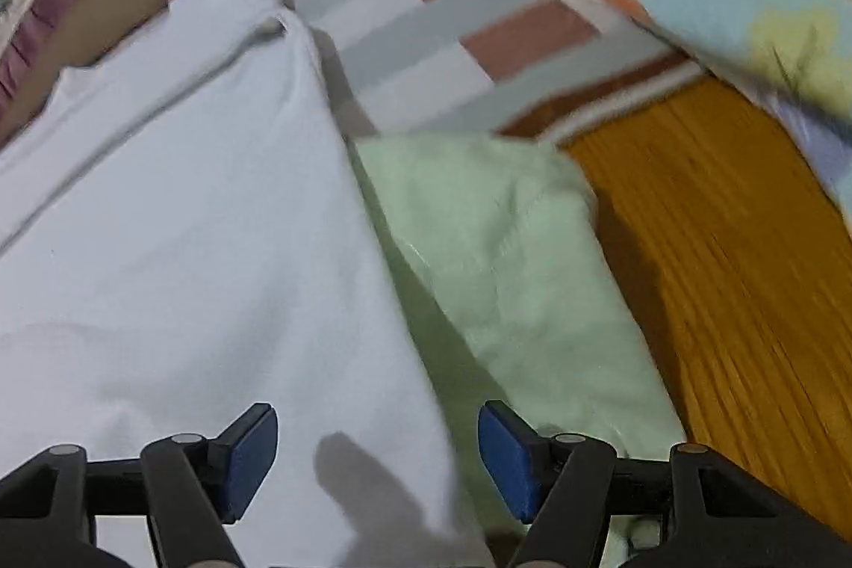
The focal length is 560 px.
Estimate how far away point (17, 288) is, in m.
0.419
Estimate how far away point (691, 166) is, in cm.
21.0
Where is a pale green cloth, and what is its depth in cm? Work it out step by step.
Pixel: (517, 312)
Edges: (414, 342), (608, 269)
Apparent size = √((608 - 414)² + (342 - 269)²) = 207 px
Physical size ≈ 6.8 cm
Depth = focal length · physical size / apparent size = 560 · 6.8 / 207 = 18.4 cm
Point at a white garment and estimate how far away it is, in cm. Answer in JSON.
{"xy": [148, 211], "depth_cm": 36.8}
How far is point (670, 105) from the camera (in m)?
0.229
